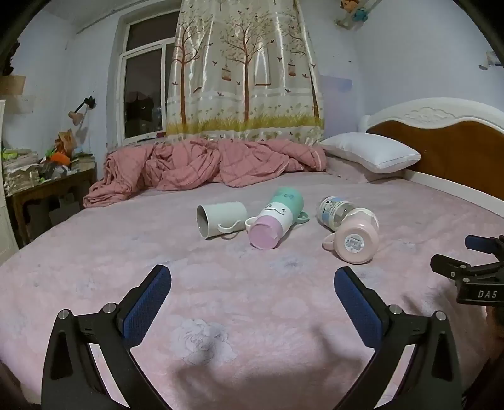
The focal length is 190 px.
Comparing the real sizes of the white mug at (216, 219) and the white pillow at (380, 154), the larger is the white pillow.
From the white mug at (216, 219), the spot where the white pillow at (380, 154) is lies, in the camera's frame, 74.3 centimeters to the right, 30.9 centimeters up and 36.3 centimeters forward.
